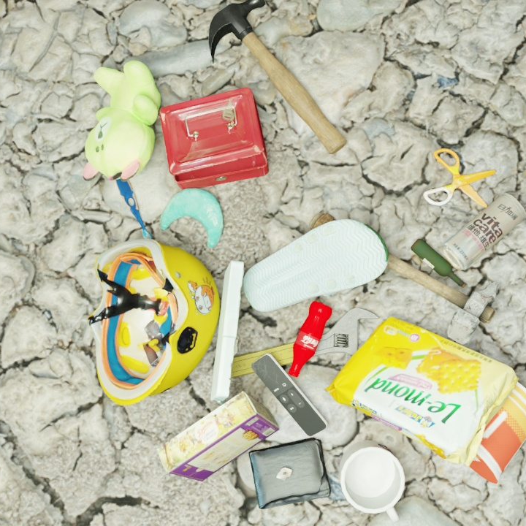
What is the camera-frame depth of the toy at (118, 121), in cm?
106.9
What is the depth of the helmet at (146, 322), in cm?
100.1
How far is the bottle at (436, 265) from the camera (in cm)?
107.1
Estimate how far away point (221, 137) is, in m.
1.033
